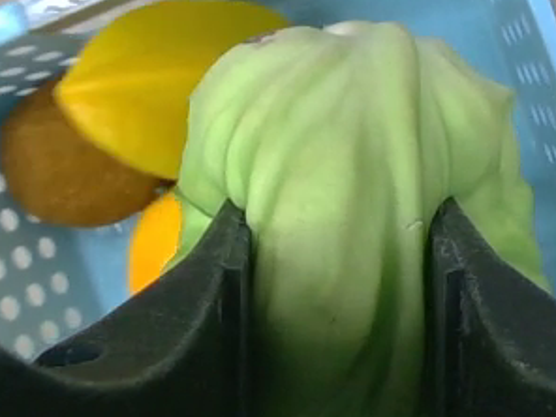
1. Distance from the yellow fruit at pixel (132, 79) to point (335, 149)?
I get 113 millimeters.
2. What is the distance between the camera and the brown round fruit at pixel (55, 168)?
Around 268 millimeters.
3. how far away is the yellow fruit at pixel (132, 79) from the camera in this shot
Around 219 millimeters.
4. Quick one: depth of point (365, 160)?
Depth: 123 millimeters.
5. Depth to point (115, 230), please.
Its depth is about 315 millimeters.
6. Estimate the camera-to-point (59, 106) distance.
Its depth is about 268 millimeters.
